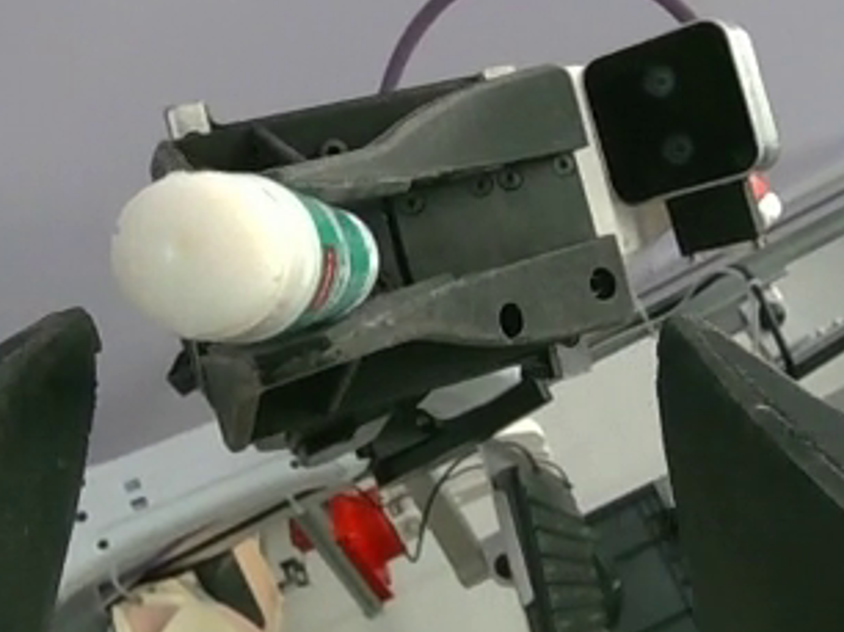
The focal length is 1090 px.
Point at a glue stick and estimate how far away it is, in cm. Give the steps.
Position in the image: (230, 258)
Edges: (244, 175), (244, 340)
Span in pixels = 340 - 175 = 165 px
Actual span ≈ 1.7 cm
Distance from the camera = focal length · actual span / span in pixels = 1090 · 1.7 / 165 = 11.2 cm
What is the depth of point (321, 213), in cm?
13.6
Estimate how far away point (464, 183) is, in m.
0.251
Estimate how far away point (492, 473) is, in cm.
80.0
